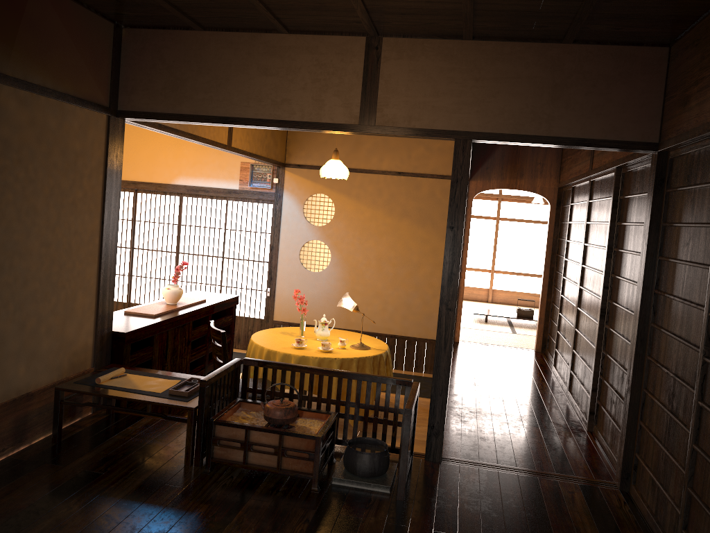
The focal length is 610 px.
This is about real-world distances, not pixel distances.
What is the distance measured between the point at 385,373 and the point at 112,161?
2.95 meters

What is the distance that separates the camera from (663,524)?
121 inches

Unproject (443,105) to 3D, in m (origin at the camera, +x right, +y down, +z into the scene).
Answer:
(0.54, -0.87, 3.74)

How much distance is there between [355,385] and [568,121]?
2.84 m

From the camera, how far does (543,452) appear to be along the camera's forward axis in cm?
415

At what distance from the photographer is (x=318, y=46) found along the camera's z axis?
386 cm

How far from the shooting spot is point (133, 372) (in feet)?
13.2

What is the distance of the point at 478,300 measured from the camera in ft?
38.5

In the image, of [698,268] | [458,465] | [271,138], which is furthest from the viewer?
[271,138]

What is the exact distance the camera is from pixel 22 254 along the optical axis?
338cm

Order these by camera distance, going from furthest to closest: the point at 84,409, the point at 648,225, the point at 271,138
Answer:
the point at 271,138 → the point at 84,409 → the point at 648,225

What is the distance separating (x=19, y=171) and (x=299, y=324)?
5023 mm

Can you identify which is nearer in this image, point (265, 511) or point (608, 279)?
point (265, 511)

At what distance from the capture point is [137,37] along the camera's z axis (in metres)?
4.08

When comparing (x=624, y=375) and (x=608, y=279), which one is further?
(x=608, y=279)

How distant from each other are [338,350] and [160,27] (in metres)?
3.01

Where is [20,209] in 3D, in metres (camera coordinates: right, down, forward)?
(-1.82, -0.21, 3.34)

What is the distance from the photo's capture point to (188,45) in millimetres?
4017

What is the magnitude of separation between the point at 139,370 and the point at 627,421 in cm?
308

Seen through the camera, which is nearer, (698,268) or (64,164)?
(698,268)

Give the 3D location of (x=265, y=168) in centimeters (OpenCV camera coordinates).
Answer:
(-117, -103, 798)

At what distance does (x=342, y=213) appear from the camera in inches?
309

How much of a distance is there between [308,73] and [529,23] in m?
1.36
